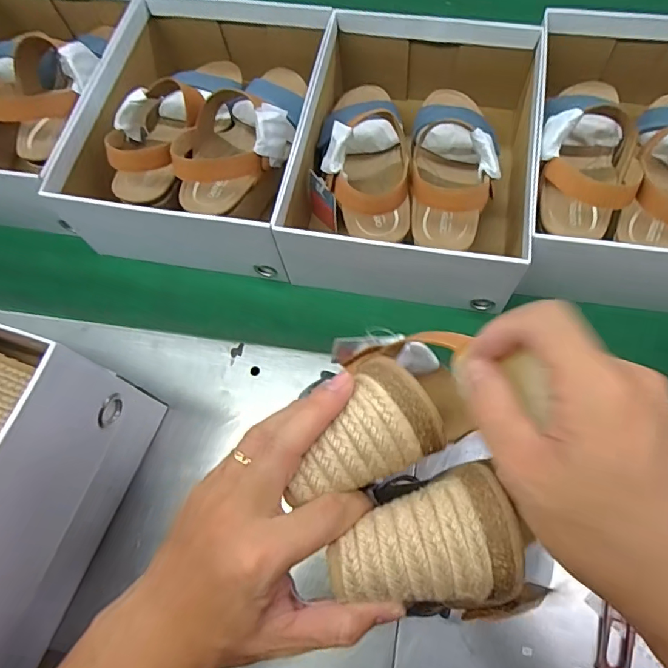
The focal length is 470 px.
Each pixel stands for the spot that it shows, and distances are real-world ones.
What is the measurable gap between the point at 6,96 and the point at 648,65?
718 mm

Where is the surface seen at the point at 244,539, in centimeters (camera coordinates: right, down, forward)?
(-3.9, 8.9, 20.7)

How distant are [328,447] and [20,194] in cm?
48.5

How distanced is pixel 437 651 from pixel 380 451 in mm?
267

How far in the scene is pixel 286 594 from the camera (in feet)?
0.721

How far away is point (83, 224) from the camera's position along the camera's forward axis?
0.521 meters

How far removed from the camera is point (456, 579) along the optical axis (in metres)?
0.201

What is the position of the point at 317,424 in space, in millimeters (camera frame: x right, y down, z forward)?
(-7, 43, 225)

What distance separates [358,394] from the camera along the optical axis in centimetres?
23.2

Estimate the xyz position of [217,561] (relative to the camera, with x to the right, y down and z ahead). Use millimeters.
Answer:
(-49, 97, 205)

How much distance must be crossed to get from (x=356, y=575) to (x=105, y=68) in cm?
56.7

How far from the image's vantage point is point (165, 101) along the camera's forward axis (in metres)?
0.572

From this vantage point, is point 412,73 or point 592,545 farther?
point 412,73

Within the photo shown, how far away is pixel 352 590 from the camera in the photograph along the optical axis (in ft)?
0.694

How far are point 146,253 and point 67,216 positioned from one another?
83mm

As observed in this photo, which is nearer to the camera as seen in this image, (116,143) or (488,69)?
(116,143)

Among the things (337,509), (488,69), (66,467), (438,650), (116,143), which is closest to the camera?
(337,509)

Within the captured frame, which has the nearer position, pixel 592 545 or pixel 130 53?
pixel 592 545

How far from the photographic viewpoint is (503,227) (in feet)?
1.771

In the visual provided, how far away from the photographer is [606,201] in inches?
16.06

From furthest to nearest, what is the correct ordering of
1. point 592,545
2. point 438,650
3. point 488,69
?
point 488,69, point 438,650, point 592,545

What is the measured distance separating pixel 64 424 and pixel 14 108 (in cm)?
40.7

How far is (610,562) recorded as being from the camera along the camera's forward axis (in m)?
0.160
